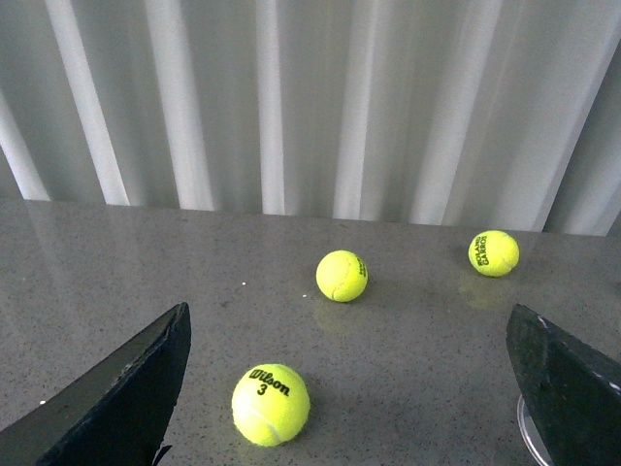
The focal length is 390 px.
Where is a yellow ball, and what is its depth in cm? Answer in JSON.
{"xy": [270, 403], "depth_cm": 32.3}
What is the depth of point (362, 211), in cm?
71.1
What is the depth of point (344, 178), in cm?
68.2
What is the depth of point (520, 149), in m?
0.65
